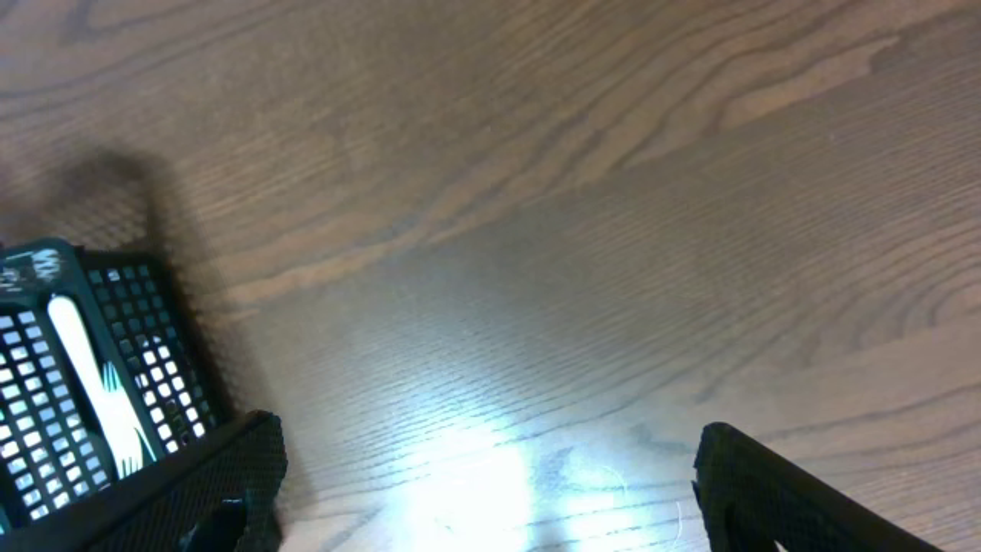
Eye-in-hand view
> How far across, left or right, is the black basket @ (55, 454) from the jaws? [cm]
Left 31.9 centimeters.
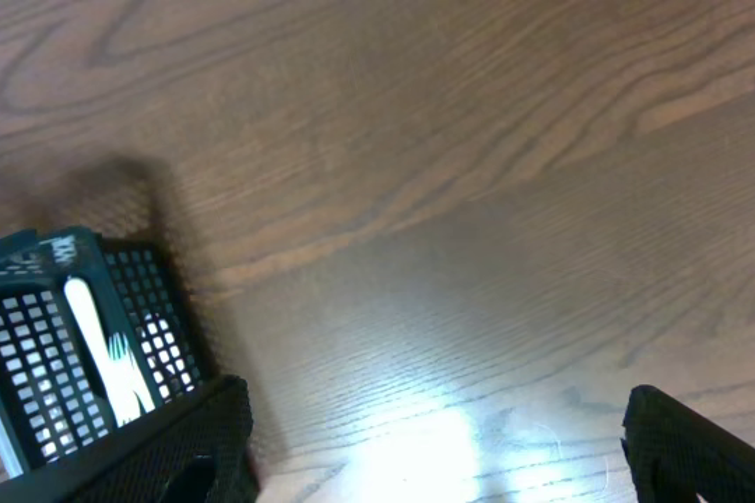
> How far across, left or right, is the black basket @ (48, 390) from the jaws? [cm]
Left 32.7 centimeters.
